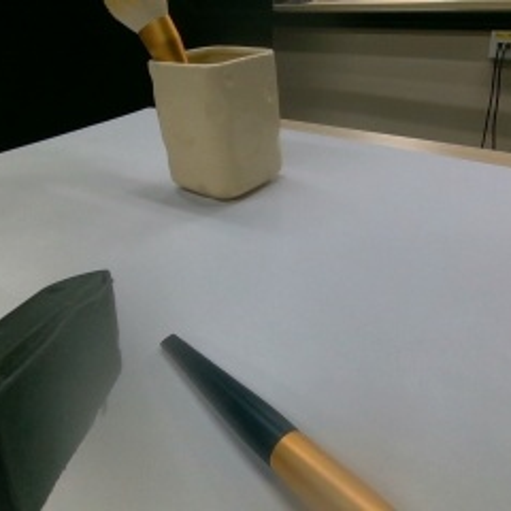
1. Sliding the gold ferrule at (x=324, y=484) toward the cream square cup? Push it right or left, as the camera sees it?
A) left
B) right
A) left
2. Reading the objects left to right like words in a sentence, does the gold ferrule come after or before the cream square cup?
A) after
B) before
A) after
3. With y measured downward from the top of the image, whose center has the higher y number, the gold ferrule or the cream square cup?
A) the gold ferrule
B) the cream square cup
A) the gold ferrule
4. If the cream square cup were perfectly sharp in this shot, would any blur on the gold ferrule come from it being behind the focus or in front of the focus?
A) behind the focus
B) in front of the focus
B) in front of the focus
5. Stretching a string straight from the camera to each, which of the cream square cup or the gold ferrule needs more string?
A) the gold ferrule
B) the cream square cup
B) the cream square cup
